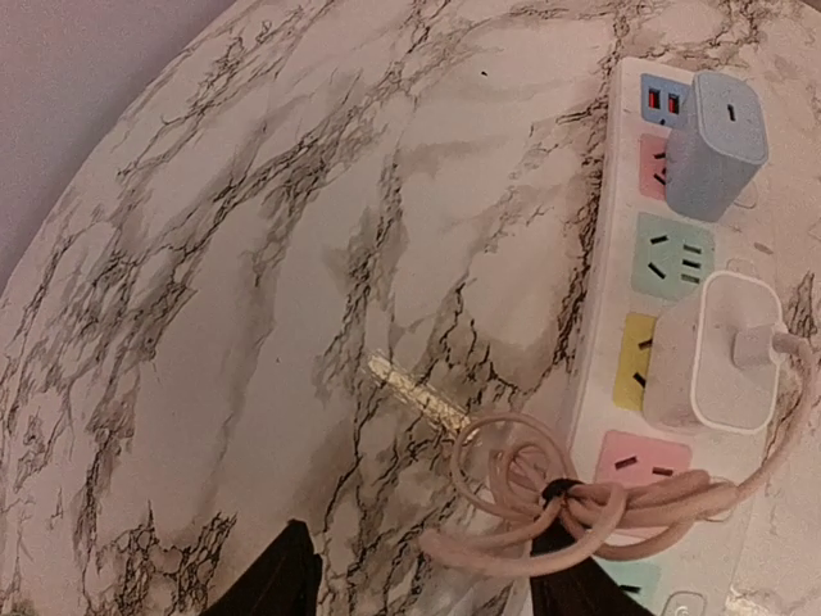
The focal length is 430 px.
- In a NumPy image array indexed as img[row, col] with row 0 at the top, is the row index of the power strip larger than that of the white plug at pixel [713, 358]?
- no
- If the camera panned right, would the power strip's distance from the centre of the view grow?
- no
- A robot must accept the correct claim about distance to the camera. Which does it accept: the power strip is nearer or the white plug is nearer?
- the white plug is nearer
- If this photo were rotated a quarter turn anticlockwise, which part would the white plug end up in, top or bottom?
- top
